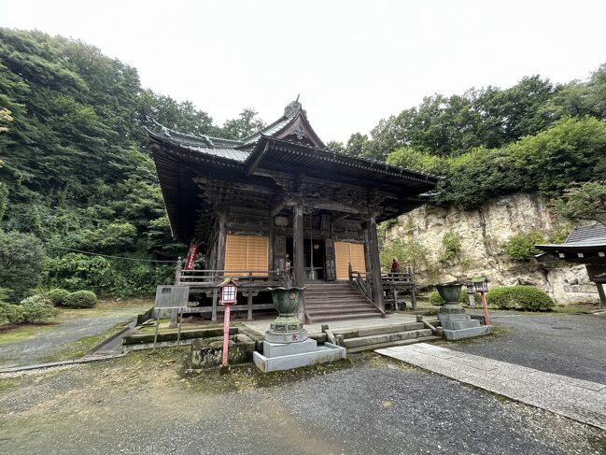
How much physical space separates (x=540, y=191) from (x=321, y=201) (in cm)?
1681

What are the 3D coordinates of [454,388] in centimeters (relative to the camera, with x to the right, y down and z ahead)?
(210, 223, 331)

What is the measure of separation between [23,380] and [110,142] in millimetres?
34569

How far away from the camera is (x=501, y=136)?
75.9ft

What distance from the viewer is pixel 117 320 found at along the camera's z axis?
11.8 metres

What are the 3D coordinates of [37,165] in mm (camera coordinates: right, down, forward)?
(-25620, -5951, 23139)

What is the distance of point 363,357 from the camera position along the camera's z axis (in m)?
4.76

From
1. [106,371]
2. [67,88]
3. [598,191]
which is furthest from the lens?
[67,88]

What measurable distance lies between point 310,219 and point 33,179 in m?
28.7

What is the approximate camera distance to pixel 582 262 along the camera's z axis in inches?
473

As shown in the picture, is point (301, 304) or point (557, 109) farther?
point (557, 109)

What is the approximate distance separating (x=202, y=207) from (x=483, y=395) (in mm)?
11144

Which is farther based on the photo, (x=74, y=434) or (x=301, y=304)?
(x=301, y=304)

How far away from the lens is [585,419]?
2442 millimetres

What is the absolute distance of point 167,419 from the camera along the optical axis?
8.84 ft

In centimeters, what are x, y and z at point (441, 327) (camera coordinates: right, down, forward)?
(363, 263, 627)

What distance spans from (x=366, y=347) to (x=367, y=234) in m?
4.85

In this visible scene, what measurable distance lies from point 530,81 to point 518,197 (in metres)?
16.0

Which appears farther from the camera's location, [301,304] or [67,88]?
[67,88]

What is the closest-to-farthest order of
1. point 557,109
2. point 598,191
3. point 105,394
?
1. point 105,394
2. point 598,191
3. point 557,109

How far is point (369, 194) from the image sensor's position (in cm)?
926

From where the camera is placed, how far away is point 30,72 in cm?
2525

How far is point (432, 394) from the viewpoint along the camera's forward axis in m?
3.14
